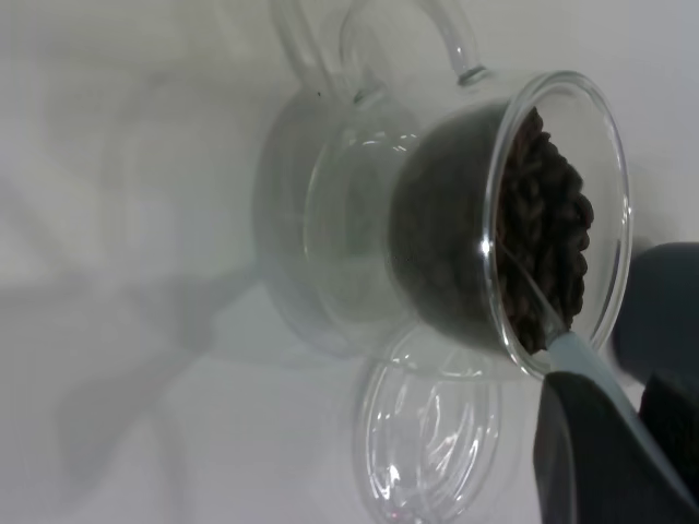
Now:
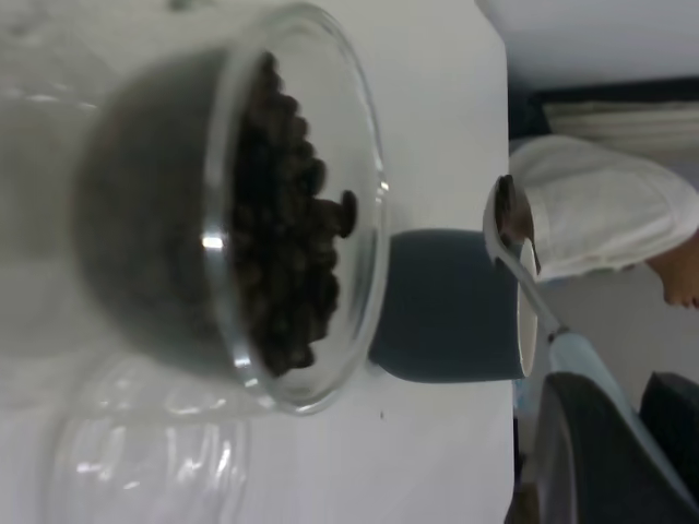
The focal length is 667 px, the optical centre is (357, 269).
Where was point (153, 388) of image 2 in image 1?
[432, 358]
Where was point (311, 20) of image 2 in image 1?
[569, 86]
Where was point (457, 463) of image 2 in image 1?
out of view
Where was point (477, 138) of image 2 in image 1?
out of view
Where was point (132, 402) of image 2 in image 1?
[417, 366]
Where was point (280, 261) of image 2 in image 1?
[533, 266]
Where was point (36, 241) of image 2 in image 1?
[363, 243]
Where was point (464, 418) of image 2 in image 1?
out of view
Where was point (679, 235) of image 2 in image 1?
out of view
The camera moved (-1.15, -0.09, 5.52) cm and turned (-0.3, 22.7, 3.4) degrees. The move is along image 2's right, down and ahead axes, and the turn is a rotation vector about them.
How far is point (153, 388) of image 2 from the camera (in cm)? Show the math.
Match in image 1: (432, 358)
Lens distortion: small
With the camera's turn undone = (432, 358) rotated by (0.3, -22.7, -3.4) degrees = (168, 361)
Shift in y = 361 - 388 = -27 px
Pixels from centre = 361 - 269 = 92 px
Depth = (focal length · move down - pixels from centre · move ahead) / shift = (667 · (-0.09) - 92 · 5.52) / (-27) = (-60.03 - 507.84) / (-27) = -567.87 / (-27) = 21.0 cm
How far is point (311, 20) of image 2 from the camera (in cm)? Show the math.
Match in image 1: (569, 86)
Lens distortion: small
With the camera's turn undone = (569, 86) rotated by (0.3, -22.7, -3.4) degrees = (287, 86)
Shift in y = 86 - 20 = 66 px
Pixels from centre = 86 - 269 = -183 px
Depth = (focal length · move down - pixels from centre · move ahead) / shift = (667 · (-0.09) - (-183) · 5.52) / 66 = (-60.03 - (-1010.16)) / 66 = 950.13 / 66 = 14.4 cm
